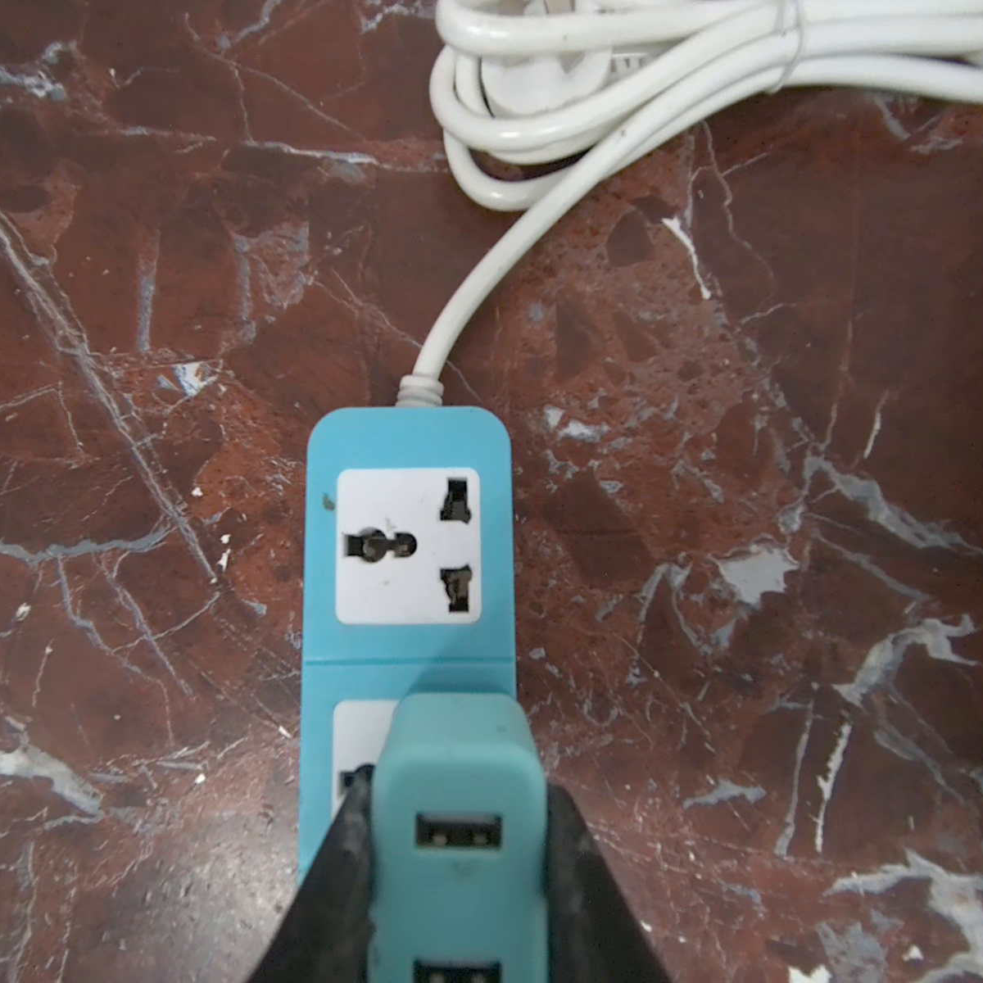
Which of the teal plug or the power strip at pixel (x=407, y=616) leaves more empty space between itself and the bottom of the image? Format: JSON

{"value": "the power strip"}

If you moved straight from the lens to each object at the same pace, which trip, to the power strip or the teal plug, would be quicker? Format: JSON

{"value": "the teal plug"}

